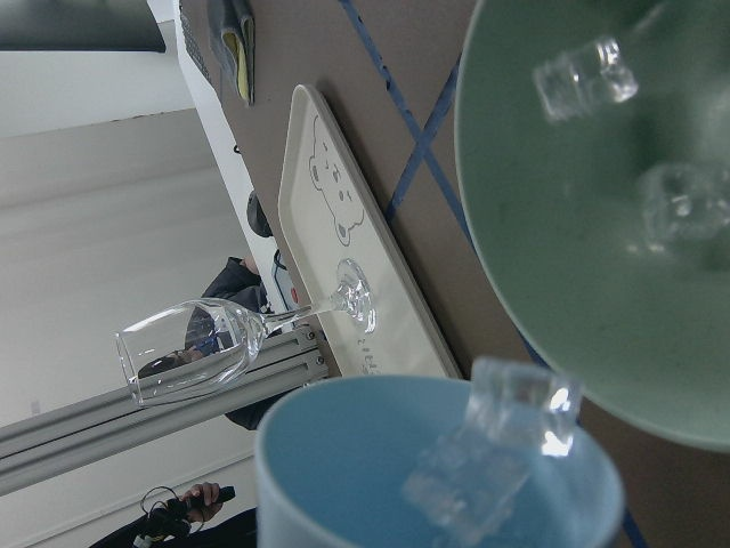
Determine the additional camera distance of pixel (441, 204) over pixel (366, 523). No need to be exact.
15cm
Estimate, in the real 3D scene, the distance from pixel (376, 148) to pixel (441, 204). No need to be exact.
8cm
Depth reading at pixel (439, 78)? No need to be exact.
28cm
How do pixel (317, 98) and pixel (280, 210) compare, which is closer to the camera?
Pixel (317, 98)
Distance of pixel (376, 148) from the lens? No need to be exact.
36cm
